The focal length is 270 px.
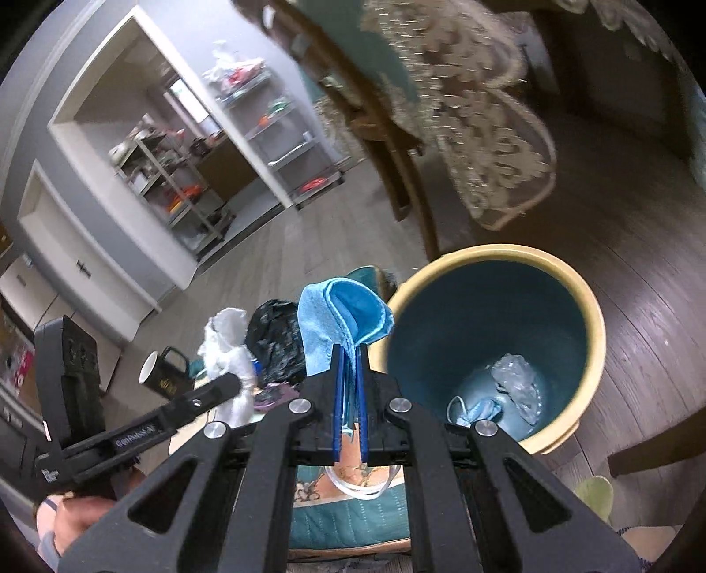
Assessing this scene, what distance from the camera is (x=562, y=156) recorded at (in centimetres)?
69.4

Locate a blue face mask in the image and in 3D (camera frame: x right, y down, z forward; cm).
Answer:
(342, 309), at (-0.3, 1.0, 12.8)

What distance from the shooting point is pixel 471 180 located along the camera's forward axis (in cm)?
27.4

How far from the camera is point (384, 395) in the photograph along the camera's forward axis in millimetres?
86

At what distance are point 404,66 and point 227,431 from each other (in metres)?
0.33

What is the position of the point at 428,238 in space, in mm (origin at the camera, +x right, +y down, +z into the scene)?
(199, -128, 658)

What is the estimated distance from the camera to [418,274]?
343mm

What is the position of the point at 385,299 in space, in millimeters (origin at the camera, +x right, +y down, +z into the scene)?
(62, 18, 470)

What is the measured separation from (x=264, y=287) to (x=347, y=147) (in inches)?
27.09

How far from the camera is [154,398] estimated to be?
113.7 cm

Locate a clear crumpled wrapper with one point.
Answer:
(516, 384)

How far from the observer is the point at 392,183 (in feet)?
2.87

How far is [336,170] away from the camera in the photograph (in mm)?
1546

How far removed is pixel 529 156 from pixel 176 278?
2331mm

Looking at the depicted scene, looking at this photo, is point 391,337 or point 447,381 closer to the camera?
point 391,337

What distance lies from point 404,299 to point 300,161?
4.870 feet

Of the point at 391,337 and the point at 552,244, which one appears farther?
the point at 552,244

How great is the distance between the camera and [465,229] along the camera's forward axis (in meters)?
0.74

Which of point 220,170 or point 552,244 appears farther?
point 220,170

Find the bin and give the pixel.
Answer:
(587, 309)
